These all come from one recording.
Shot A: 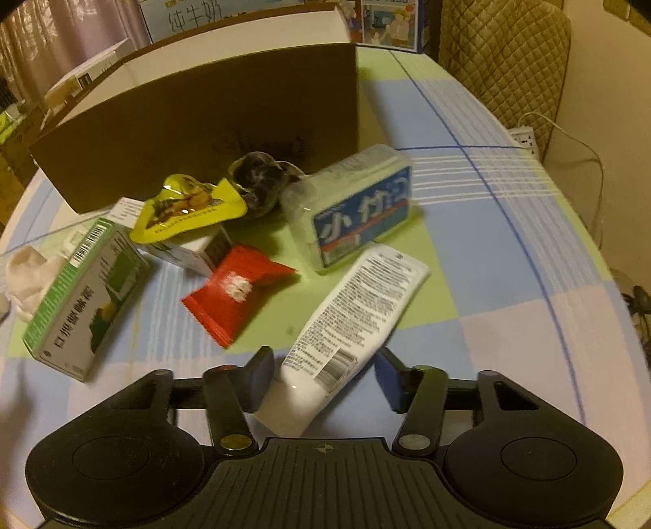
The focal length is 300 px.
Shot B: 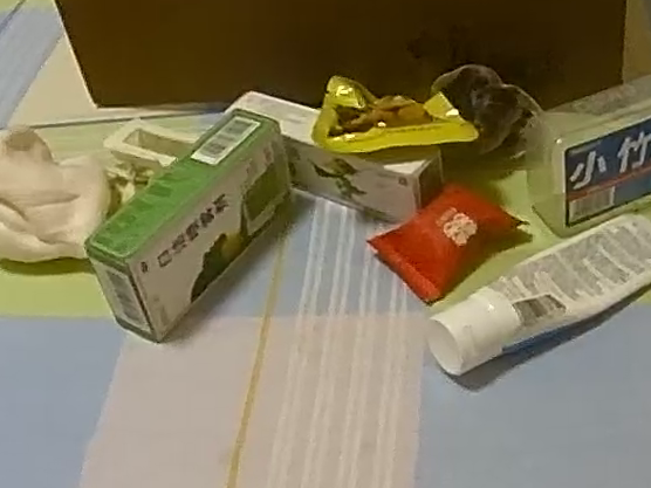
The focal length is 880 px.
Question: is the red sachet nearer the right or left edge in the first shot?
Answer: Left

